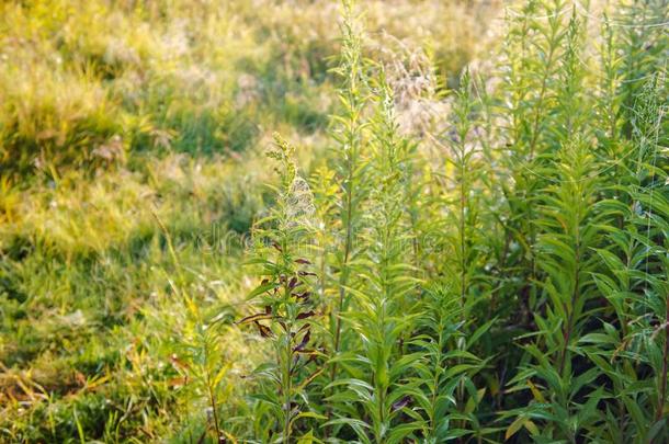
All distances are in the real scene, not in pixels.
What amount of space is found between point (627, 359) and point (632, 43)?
58.3 inches

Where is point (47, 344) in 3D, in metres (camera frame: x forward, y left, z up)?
(3.98, 1.45, -0.62)

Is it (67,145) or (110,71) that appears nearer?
(67,145)

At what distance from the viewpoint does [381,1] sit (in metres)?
8.68

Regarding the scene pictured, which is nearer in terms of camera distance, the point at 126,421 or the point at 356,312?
the point at 356,312

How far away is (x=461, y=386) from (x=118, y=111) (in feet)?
12.6

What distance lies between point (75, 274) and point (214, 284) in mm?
799

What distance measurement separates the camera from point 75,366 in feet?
12.6

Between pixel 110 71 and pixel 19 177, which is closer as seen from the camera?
pixel 19 177

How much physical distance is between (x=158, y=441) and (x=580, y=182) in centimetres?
199

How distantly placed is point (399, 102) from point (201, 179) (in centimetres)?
188

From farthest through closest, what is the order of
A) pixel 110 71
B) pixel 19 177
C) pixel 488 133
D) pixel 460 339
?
1. pixel 110 71
2. pixel 19 177
3. pixel 488 133
4. pixel 460 339

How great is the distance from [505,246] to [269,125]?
3.25m

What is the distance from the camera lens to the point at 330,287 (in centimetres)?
362

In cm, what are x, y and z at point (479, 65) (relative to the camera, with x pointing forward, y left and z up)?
(595, -110, 119)

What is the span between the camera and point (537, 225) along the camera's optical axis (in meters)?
2.79

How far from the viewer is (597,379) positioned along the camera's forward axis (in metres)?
2.94

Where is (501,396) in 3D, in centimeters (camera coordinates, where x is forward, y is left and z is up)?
(292, -62, -65)

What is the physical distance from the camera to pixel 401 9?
8258 millimetres

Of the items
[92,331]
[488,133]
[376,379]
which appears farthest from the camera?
[92,331]

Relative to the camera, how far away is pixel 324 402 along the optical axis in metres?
2.92

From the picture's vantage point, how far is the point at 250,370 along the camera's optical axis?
3584mm

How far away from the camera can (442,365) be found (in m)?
2.81
